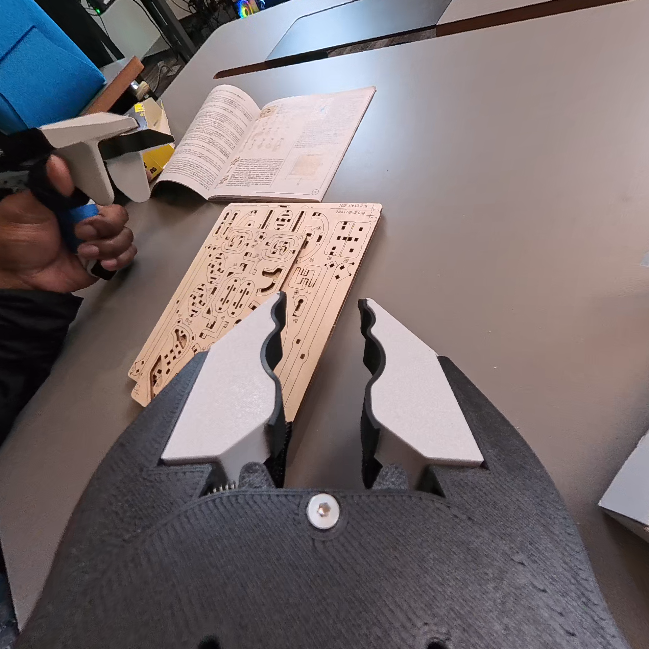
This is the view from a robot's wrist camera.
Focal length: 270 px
Prompt: farther from camera: the spot at pixel x=16, y=507 or the spot at pixel x=50, y=103? Answer in a sentence.
Response: The more distant is the spot at pixel x=50, y=103.

Prompt: Let me know the depth of the spot at pixel x=85, y=318. Tell me briefly.
Response: About 31.5 cm.

Prompt: Compare the depth of the spot at pixel x=148, y=287 and the spot at pixel x=410, y=483; which is closer to the camera? Tell me briefly.
Response: Should be the spot at pixel x=410, y=483.

Prompt: Check whether the distance from the camera to the spot at pixel x=338, y=513 exceeds 4 cm. Answer yes or no.
Response: Yes

Prompt: How far is the spot at pixel x=16, y=217 located from the spot at pixel x=148, y=287? Tell me briefly.
Response: Just about 10.8 cm.

